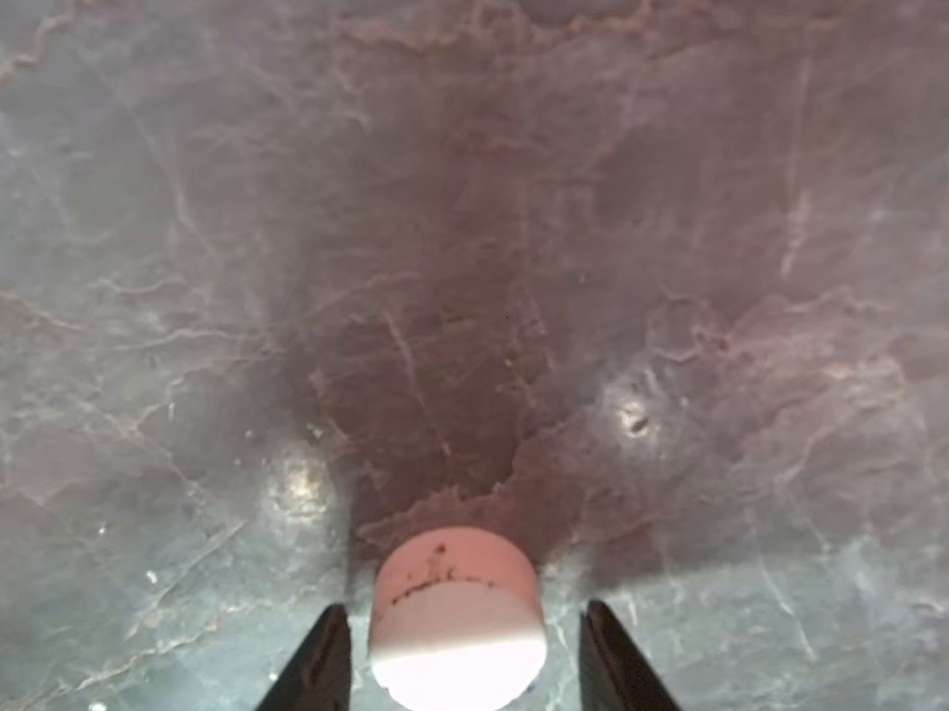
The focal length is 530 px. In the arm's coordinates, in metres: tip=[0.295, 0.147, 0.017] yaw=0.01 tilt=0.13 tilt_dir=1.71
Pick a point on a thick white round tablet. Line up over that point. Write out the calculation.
Thick white round tablet: at (457, 637)
Where the gripper would land: (454, 639)
Offset right in the image ≈ 0.001 m
Offset up in the image ≈ 0.008 m
Image right, in the arm's axes = (cos(yaw), sin(yaw)) = (cos(0.01), sin(0.01)) = (1.000, 0.010)
Image up, in the arm's axes = (-sin(yaw), cos(yaw)) = (-0.010, 1.000)
Move = offset right * image right + offset up * image up = 0.001 * (1.000, 0.010) + 0.008 * (-0.010, 1.000) = (0.001, 0.008) m
New position = tip + move = (0.295, 0.147) + (0.001, 0.008) = (0.296, 0.155) m
Distance to move = sqrt(0.001^2 + 0.008^2) = 0.008 m
Lined up already (within 0.02 m)? 0.008 < 0.02, so yes
